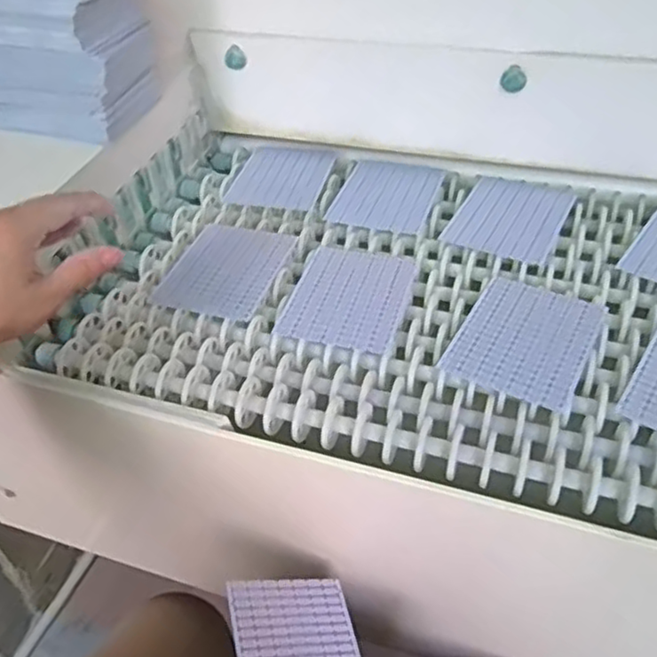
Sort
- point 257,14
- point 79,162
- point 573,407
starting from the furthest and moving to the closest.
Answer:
point 257,14 → point 79,162 → point 573,407

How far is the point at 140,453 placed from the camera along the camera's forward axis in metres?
0.734

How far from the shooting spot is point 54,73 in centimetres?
62.4

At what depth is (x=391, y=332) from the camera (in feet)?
1.873

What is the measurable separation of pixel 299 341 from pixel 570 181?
0.367m

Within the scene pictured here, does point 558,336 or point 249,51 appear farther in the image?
point 249,51

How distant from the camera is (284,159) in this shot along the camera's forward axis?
80.2 centimetres

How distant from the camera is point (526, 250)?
2.128 ft

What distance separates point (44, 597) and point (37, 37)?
114.7cm

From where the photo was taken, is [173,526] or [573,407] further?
[173,526]

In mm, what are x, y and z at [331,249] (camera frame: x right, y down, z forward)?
(3, -78, 668)

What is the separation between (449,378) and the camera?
0.543 m

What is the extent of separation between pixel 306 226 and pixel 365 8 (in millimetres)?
232

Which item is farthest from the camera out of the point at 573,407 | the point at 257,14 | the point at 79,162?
the point at 257,14

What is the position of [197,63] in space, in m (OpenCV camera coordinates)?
(-0.151, -0.306, 0.773)

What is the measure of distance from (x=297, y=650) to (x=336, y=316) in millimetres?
268

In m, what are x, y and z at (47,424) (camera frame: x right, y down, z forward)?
(-0.308, 0.105, 0.735)

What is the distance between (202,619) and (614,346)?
51.1cm

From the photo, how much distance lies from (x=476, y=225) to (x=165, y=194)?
0.348 meters

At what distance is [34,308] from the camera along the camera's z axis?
0.419m

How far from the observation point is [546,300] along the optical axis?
1.947 ft

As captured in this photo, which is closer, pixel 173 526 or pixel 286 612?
pixel 286 612

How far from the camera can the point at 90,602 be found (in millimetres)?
1415
